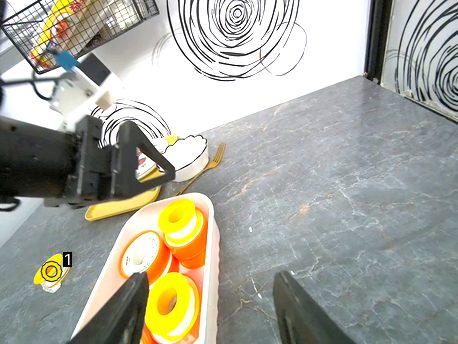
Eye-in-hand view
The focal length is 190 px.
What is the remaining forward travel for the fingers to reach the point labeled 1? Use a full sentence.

For the fingertips to be even with the point labeled 1, the arm must advance 0.189 meters.

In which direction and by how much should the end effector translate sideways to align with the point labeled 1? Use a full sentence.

The TCP must translate sideways to align with the point labeled 1, by 0.313 meters to the left.

